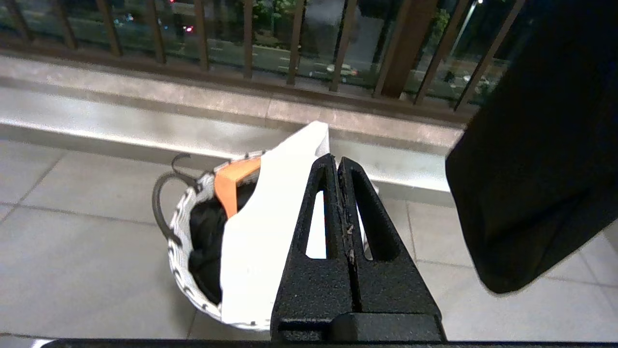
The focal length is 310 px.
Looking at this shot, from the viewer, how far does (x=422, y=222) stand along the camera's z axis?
103.0 cm

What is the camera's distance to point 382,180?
40.32 inches

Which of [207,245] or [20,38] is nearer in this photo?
[207,245]

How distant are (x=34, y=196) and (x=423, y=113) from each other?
3.786ft

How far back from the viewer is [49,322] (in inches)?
27.50

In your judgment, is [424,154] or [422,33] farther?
[424,154]

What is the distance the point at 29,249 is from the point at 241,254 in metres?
0.67

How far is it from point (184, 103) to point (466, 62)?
0.77m

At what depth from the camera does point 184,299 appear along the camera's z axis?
0.77 meters

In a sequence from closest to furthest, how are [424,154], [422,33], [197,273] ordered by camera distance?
[197,273] < [422,33] < [424,154]

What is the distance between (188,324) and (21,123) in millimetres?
843

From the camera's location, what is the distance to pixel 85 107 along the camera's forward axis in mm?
924

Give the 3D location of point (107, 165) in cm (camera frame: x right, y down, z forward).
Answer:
(-66.4, -2.8, 101.7)

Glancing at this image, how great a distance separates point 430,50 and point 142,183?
0.93 metres

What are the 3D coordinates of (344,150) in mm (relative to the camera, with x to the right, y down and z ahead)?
(99, -72, 964)

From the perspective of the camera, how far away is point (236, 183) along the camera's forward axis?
619 mm

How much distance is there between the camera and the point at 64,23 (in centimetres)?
82.3

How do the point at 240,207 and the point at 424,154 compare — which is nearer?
the point at 240,207

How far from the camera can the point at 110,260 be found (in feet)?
2.66

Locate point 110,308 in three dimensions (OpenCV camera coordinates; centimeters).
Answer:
(-47.3, 31.5, 73.2)

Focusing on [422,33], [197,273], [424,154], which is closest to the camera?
[197,273]

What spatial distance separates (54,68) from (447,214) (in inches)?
50.42

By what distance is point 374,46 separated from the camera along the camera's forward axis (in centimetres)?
85.0
